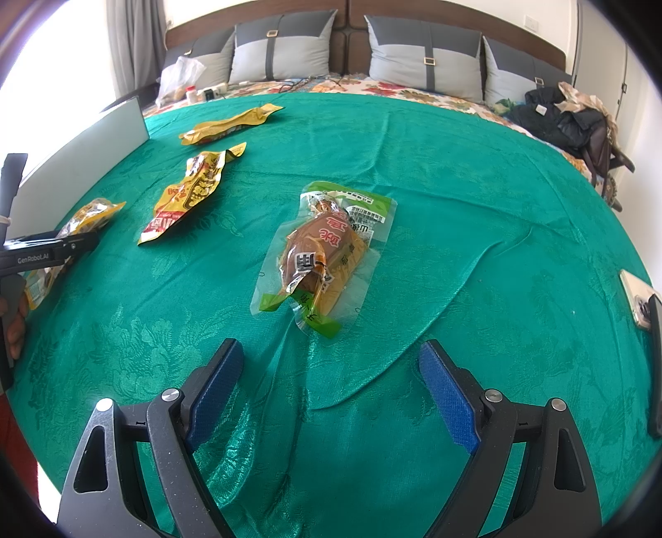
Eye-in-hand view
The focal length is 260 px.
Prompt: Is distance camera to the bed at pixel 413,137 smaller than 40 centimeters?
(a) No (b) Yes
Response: b

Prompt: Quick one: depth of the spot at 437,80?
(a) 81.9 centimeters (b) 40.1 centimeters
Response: a

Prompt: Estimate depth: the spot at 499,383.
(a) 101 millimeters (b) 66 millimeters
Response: a

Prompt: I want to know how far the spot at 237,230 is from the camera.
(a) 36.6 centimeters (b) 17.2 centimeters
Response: b

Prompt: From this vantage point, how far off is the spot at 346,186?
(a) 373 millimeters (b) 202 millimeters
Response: b

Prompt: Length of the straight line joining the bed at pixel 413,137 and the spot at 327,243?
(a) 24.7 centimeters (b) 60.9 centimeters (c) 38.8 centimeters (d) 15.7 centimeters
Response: a

